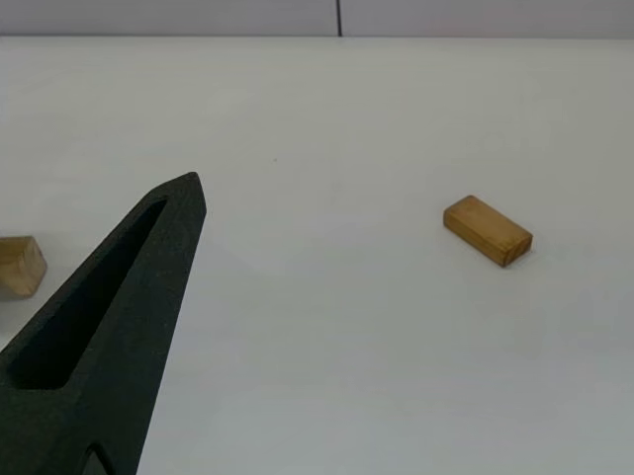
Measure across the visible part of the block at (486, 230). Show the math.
True size ≈ 6.1 cm
Edges: (451, 206), (522, 254)
Apparent size = √((522 − 451)² + (254 − 206)²) = 86 px
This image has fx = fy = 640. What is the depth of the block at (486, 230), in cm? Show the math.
Distance from the camera = focal length × true size / apparent size = 640 × 6.1 / 86 = 45.4 cm
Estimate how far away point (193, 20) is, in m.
0.693
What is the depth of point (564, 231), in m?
0.454
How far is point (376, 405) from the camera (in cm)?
34.5
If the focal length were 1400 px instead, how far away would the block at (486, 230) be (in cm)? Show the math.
Distance from the camera = focal length × true size / apparent size = 1400 × 6.1 / 86 = 99.3 cm
